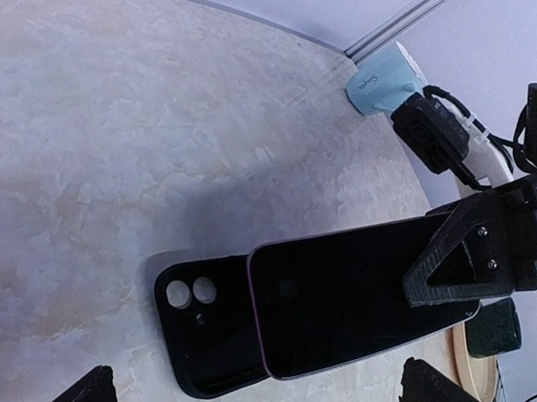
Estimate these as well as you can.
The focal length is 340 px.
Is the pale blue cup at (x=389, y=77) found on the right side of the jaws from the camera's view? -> Yes.
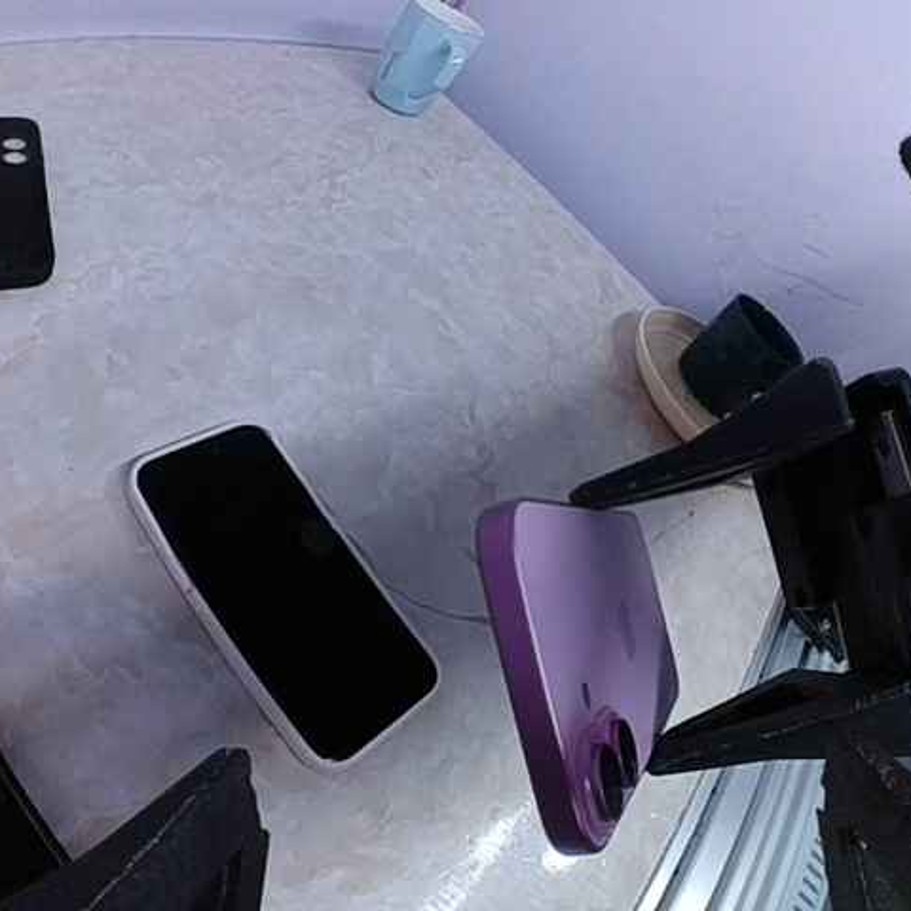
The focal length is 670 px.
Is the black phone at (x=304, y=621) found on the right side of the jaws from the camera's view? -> No.
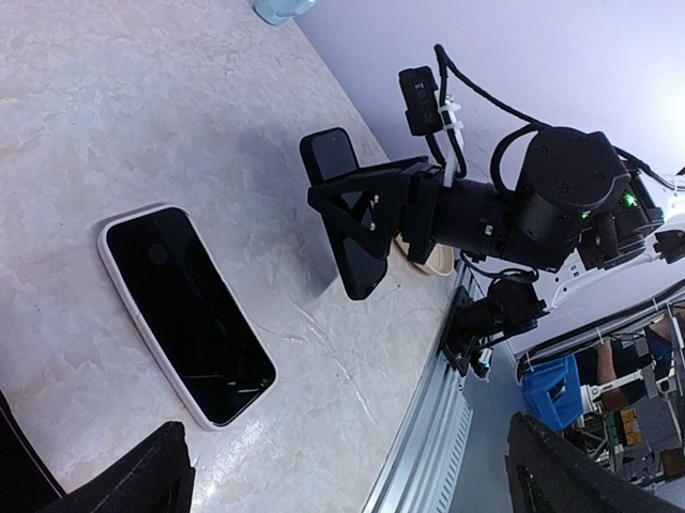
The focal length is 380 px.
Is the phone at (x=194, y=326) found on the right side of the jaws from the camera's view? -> No.
